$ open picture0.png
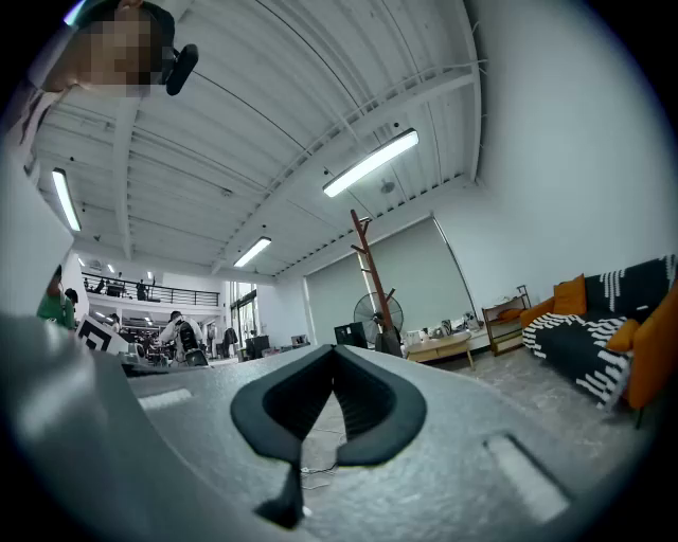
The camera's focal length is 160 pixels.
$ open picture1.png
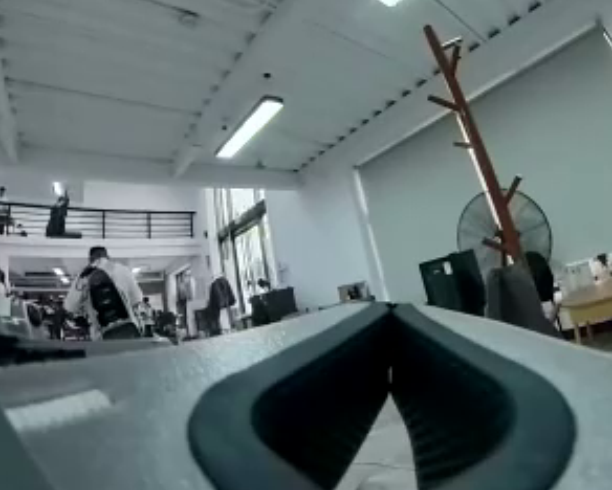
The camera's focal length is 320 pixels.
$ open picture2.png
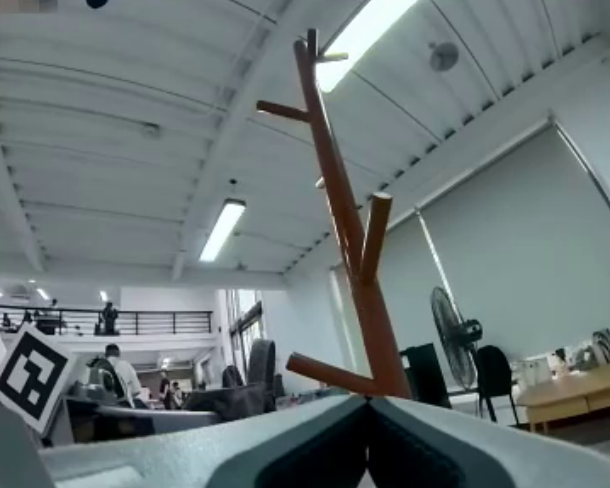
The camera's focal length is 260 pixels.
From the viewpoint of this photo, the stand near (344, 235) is 0.28 m away.
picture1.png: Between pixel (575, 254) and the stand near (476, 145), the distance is 2.52 m.
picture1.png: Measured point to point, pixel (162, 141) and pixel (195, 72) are 1.35 m apart.
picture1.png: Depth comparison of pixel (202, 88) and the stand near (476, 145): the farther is pixel (202, 88).
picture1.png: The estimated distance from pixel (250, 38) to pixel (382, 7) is 1.06 m.
